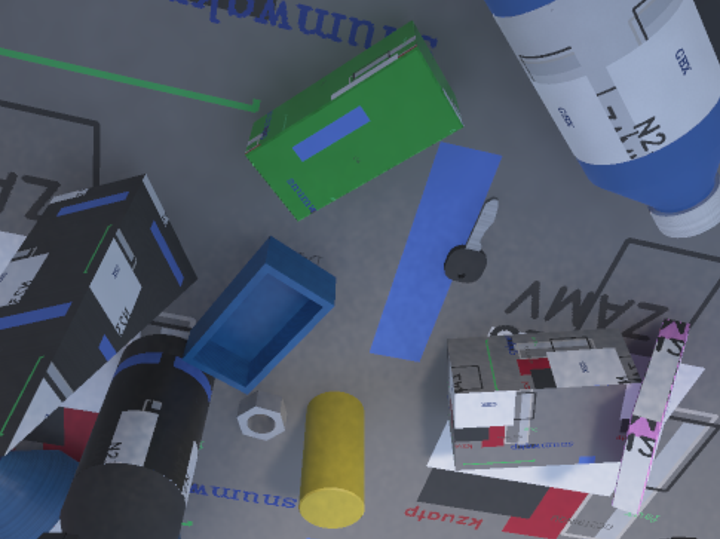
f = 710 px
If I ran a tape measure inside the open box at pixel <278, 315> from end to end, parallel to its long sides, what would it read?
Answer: 7.0 centimetres
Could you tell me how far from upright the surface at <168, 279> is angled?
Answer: 0 deg
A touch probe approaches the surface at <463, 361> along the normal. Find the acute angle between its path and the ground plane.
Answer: 0 deg
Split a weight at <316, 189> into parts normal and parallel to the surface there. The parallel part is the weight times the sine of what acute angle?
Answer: 0 deg
